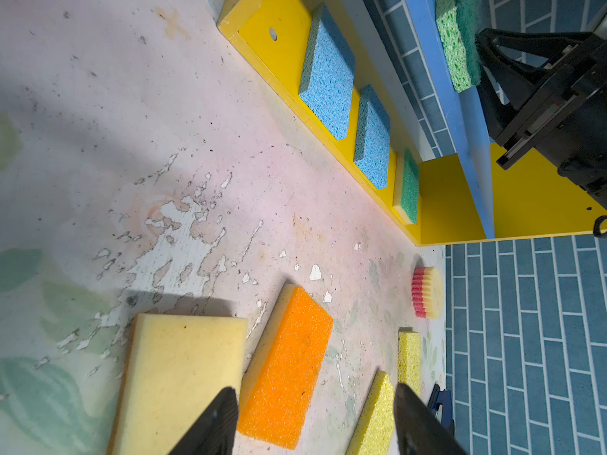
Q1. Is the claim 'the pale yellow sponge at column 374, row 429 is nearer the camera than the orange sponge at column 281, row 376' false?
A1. yes

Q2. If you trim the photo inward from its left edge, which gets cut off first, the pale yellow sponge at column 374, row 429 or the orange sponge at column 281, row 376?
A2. the orange sponge

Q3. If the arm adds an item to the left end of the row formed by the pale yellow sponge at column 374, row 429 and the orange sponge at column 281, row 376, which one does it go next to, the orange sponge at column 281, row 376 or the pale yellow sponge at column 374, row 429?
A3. the orange sponge

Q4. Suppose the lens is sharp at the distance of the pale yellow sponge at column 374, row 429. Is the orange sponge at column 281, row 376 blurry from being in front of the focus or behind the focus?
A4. in front of the focus

